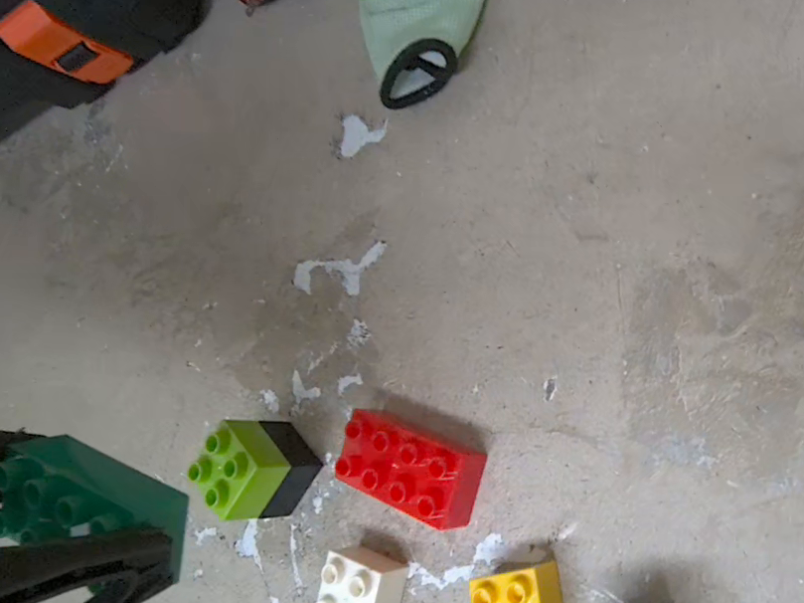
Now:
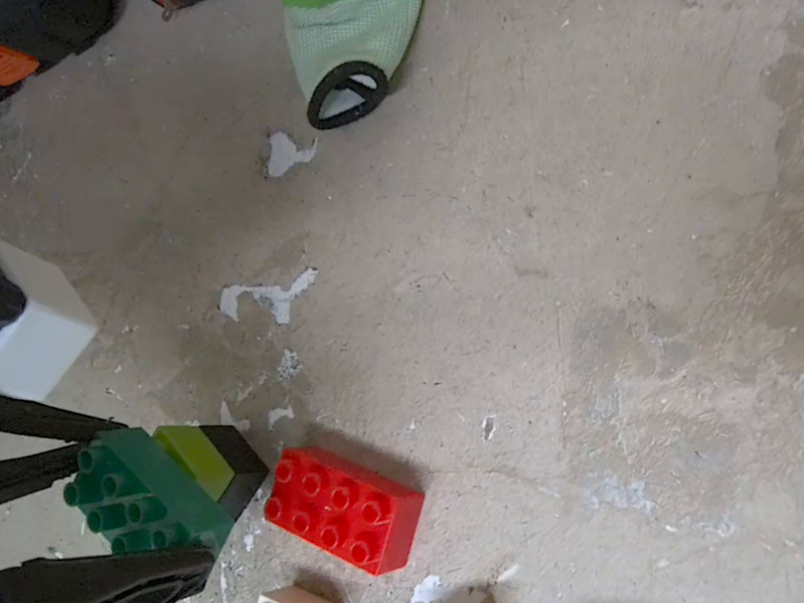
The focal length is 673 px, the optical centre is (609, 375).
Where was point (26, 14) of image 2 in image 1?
[124, 13]
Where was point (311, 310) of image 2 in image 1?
[380, 282]
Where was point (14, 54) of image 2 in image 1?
[112, 51]
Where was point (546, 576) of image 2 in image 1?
[606, 533]
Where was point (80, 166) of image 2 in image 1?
[166, 156]
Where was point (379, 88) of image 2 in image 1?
[447, 66]
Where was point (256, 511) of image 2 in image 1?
[327, 473]
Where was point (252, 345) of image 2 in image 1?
[324, 317]
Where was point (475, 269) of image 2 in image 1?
[538, 235]
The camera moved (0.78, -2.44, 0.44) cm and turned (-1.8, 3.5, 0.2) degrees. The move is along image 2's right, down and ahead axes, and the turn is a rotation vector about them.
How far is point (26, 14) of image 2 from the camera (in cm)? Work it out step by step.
In image 1: (124, 13)
Lens distortion: small, but non-square pixels can throw off triangulation
Depth by eye ≈ 34.0 cm
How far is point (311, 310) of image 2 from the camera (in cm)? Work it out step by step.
In image 1: (380, 282)
Lens distortion: small
With the camera's turn undone = (380, 282) rotated by (1.8, -3.5, -0.2) degrees = (331, 259)
Parallax in y = 259 − 310 = -51 px
Pixels from centre = 259 − 375 = -116 px
Depth = (focal length × move down − pixels from centre × move ahead) / parallax = (673 × (-2.44) − (-116) × 0.44) / (-51) = (-1642.12 − (-51.04)) / (-51) = -1591.08 / (-51) = 31.2 cm
